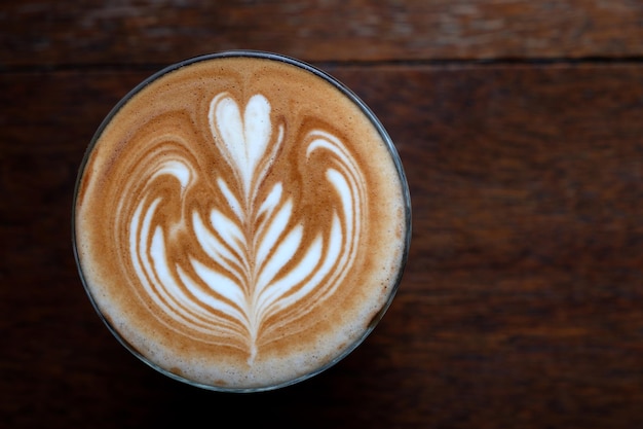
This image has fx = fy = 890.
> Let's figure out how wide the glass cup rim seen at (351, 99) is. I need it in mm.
85 mm
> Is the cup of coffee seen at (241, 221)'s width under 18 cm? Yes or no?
yes
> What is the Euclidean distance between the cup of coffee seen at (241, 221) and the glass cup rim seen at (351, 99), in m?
0.041 m
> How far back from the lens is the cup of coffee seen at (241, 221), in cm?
22.3 cm
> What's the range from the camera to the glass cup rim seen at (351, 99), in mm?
223 mm
